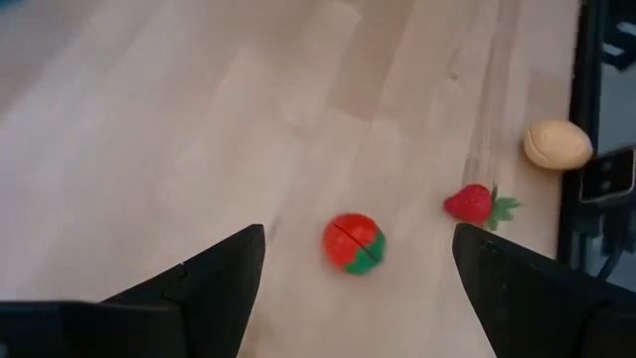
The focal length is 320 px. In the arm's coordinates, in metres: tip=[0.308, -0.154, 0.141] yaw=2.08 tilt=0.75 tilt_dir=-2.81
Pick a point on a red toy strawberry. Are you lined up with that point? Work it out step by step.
Red toy strawberry: at (475, 207)
Where the gripper would land if lowered straight down: (304, 280)
Gap right in the image: about 0.129 m
Gap up in the image: about 0.052 m
Image right, in the arm's axes = (cos(yaw), sin(yaw)) = (cos(2.08), sin(2.08)) = (-0.487, 0.873)
Image up, in the arm's axes = (-sin(yaw), cos(yaw)) = (-0.873, -0.487)
Move = gap right * image right + gap up * image up = 0.129 * (-0.487, 0.873) + 0.052 * (-0.873, -0.487) = (-0.108, 0.087) m
New position = tip + move = (0.308, -0.154) + (-0.108, 0.087) = (0.200, -0.067) m
Length of the move = sqrt((-0.108)^2 + 0.087^2) = 0.139 m
Lined up (within 0.02 m)? 0.139 >= 0.02, so no
